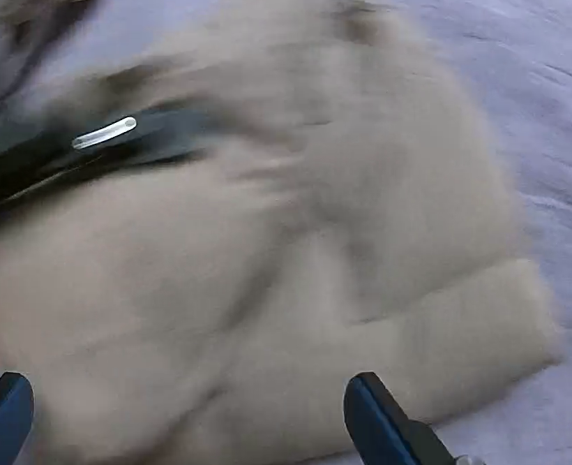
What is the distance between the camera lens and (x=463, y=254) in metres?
0.19

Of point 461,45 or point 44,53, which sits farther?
point 44,53

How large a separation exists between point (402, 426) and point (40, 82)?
2.588ft

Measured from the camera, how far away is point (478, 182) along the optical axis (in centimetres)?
20.1

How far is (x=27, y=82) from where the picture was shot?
2.260 feet

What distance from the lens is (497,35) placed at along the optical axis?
0.24 metres

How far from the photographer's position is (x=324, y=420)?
7.60 inches

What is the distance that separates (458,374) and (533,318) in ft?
0.14

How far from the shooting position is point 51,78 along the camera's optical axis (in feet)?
2.04

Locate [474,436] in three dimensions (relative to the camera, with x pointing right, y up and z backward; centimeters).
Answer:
(10.0, -9.7, -18.3)

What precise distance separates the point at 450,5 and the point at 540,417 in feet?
0.87

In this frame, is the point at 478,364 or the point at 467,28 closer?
the point at 478,364

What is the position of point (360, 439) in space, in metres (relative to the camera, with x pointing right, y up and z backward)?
(0.023, -0.054, -0.105)

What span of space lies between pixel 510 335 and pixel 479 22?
0.21 m

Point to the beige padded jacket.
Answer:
(268, 275)

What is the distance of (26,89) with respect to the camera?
680 millimetres

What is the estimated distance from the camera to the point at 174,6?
0.45 m

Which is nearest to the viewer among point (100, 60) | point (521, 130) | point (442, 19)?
point (521, 130)
